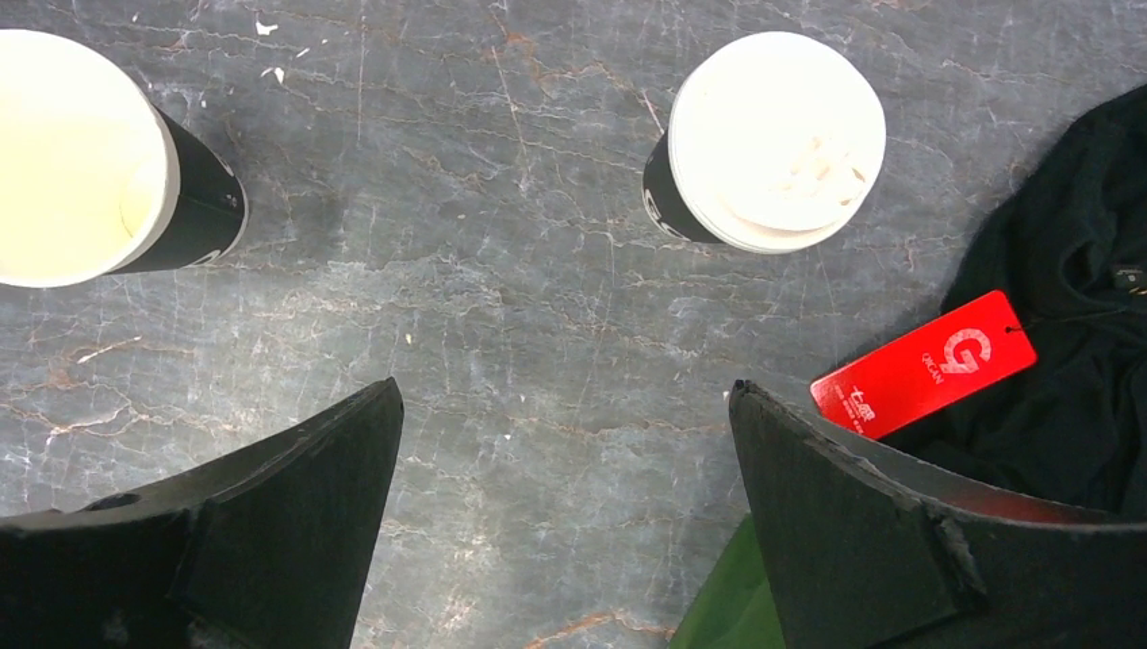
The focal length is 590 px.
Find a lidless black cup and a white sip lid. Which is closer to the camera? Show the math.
Lidless black cup: at (84, 158), depth ≈ 26.0 cm
White sip lid: at (774, 138), depth ≈ 23.1 cm
Compare the depths: 23.1 < 26.0
Closer to the camera: white sip lid
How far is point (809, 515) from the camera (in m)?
0.101
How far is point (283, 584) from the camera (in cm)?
8.9
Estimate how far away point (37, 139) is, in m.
0.233
